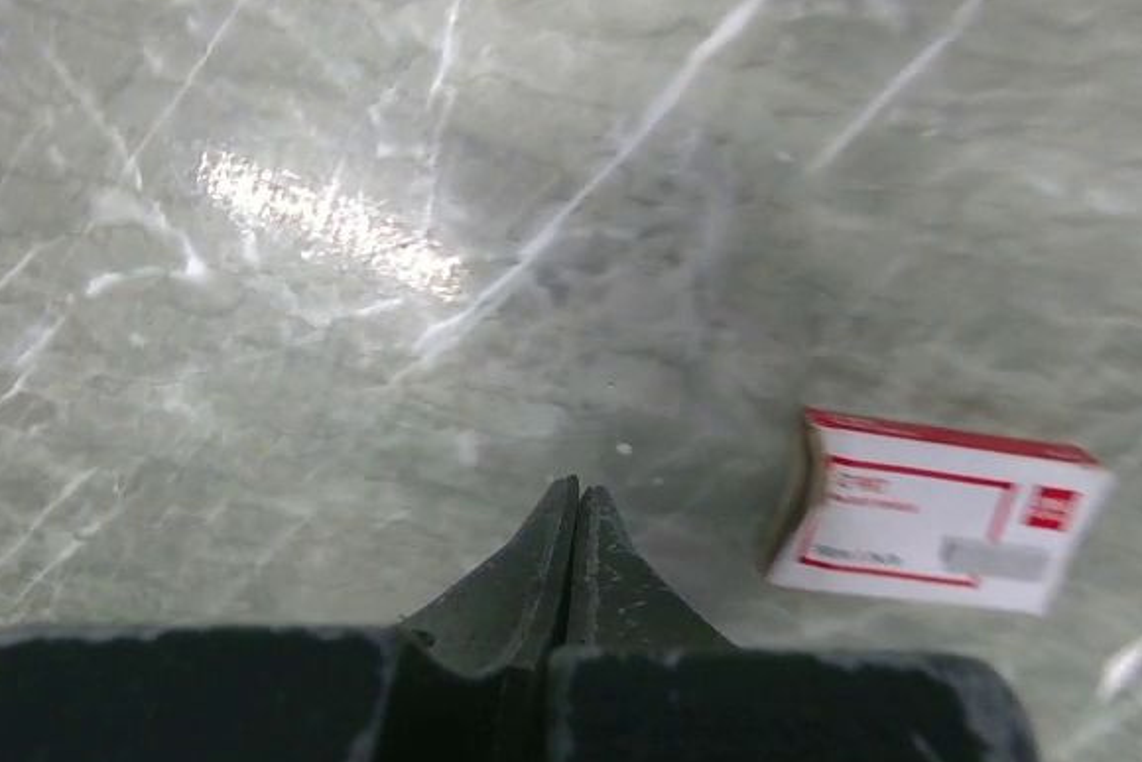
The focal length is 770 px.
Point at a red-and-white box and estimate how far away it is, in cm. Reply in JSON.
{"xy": [916, 512], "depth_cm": 16.6}
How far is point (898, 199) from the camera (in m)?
0.152
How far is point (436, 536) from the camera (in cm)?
17.6
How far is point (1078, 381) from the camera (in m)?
0.169
